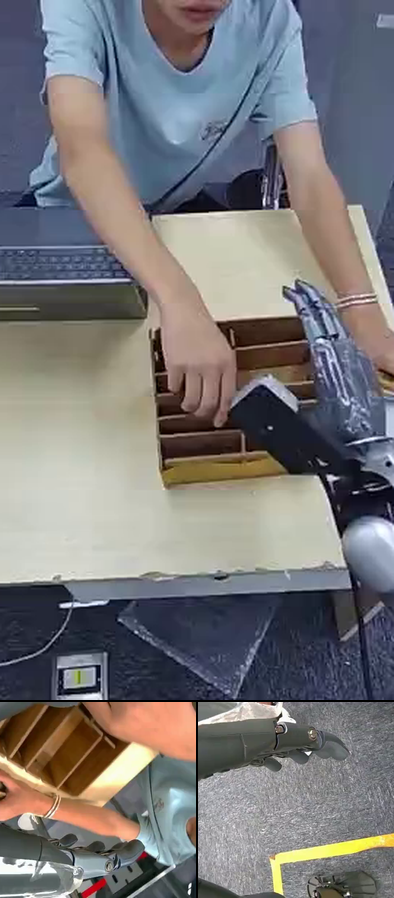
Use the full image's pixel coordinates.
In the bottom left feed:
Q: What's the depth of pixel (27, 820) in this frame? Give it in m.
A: The depth is 1.680 metres.
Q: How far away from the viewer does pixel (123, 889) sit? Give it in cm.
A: 95.2 centimetres from the camera.
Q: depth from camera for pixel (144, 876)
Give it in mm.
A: 948 millimetres or so.
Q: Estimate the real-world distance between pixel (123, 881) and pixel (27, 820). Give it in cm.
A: approx 110.4 centimetres
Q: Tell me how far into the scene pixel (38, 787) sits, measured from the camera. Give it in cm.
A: I'd estimate 43.8 centimetres.
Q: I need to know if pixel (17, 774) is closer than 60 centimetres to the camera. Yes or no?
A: yes
